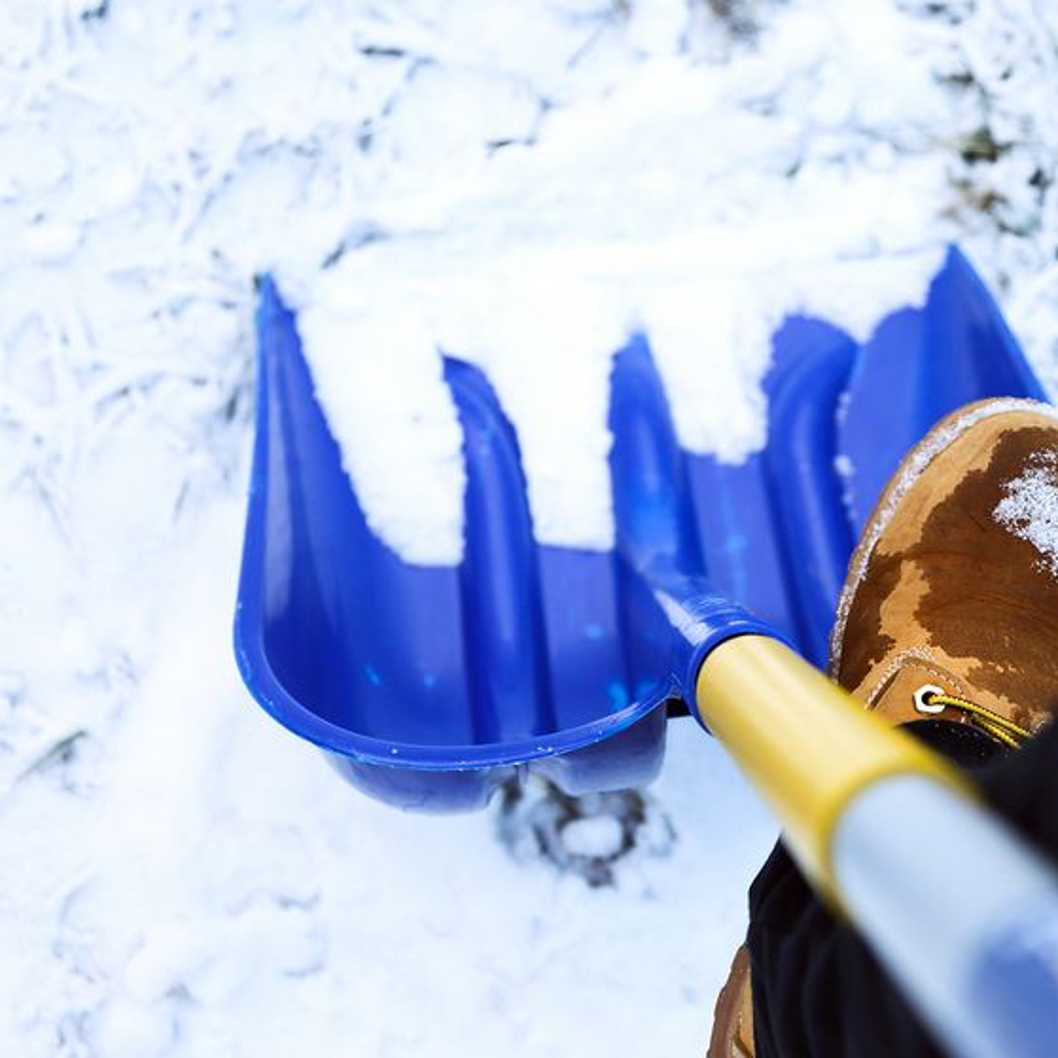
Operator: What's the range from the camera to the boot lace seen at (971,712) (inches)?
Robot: About 24.8 inches
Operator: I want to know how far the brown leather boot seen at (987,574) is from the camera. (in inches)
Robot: About 27.4 inches
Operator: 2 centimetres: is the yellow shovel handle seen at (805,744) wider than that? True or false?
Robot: True
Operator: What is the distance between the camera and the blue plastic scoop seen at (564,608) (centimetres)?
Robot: About 73.1 centimetres
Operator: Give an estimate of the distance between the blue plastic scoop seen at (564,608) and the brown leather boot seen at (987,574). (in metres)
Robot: About 0.176 metres
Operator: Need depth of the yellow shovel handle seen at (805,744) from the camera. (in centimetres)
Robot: About 45.0 centimetres
